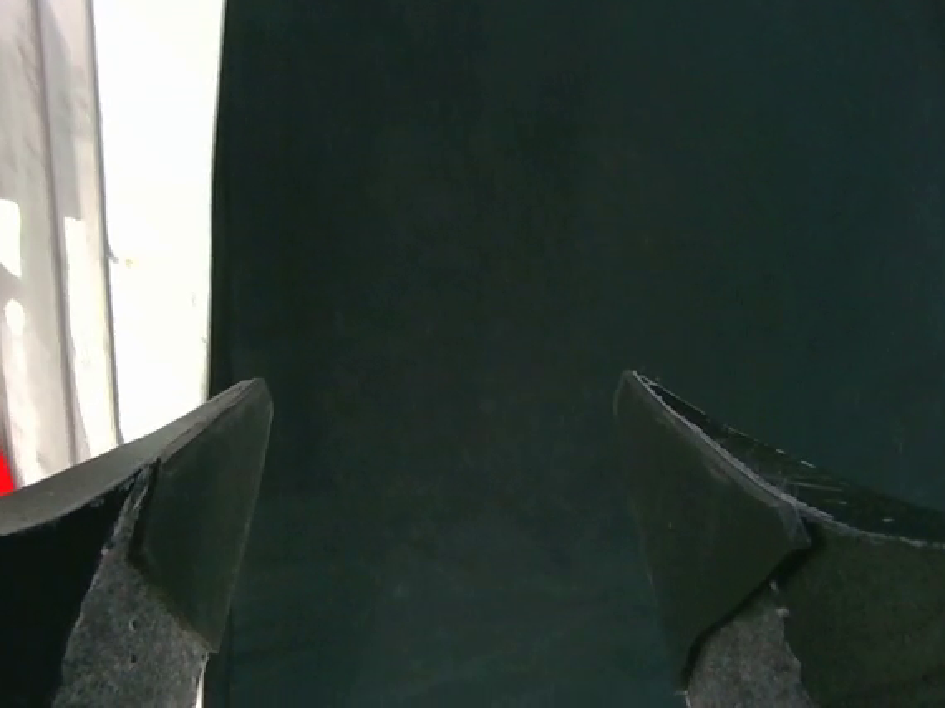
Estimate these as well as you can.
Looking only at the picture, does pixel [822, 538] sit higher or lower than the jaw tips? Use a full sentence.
In the picture, pixel [822, 538] appears lower than the jaw tips.
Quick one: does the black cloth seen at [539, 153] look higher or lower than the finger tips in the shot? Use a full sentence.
The black cloth seen at [539, 153] is higher in the shot.
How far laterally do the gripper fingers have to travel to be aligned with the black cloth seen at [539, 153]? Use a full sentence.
Relative to the jaws, the side-to-side position of the black cloth seen at [539, 153] is 45 millimeters to the right.
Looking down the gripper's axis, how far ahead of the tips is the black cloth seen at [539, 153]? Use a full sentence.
Moving straight along its axis, the tool tip reaches the level of the black cloth seen at [539, 153] after 167 millimeters.
